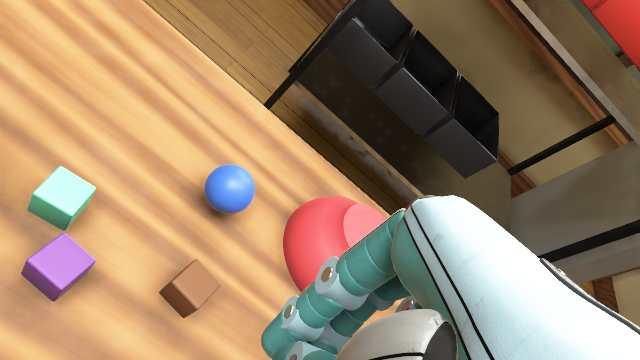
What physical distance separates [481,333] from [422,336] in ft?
0.048

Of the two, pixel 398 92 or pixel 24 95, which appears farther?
pixel 398 92

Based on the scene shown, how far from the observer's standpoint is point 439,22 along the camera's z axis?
2192 millimetres

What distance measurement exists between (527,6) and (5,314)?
1.068m

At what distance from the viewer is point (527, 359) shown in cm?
7.3

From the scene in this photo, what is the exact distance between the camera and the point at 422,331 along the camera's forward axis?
94 mm

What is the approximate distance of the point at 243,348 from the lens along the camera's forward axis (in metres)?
0.469

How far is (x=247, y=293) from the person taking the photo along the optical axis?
0.502 m

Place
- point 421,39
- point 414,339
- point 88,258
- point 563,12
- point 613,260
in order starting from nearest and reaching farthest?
point 414,339 < point 88,258 < point 563,12 < point 613,260 < point 421,39

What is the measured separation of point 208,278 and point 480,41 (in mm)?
2137

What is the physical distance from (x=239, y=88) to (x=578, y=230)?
51.80 inches

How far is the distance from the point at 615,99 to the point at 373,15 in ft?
2.617

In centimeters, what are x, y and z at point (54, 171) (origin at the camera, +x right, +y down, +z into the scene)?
(-24.7, -0.8, 39.9)

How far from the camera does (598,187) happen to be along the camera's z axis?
1.511 meters

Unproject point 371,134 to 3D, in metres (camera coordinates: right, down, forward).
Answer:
(0.166, -0.147, 1.386)

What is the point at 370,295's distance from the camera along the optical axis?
0.177 m

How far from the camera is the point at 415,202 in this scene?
0.139 meters

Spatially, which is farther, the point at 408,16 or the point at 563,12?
the point at 408,16

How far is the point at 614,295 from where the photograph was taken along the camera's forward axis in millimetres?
2676

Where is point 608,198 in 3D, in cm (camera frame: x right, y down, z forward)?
(97.0, 6.2, 144.4)

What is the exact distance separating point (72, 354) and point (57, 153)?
0.660ft

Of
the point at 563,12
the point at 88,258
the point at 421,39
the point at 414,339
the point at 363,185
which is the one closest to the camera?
the point at 414,339

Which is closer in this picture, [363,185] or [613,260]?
[613,260]
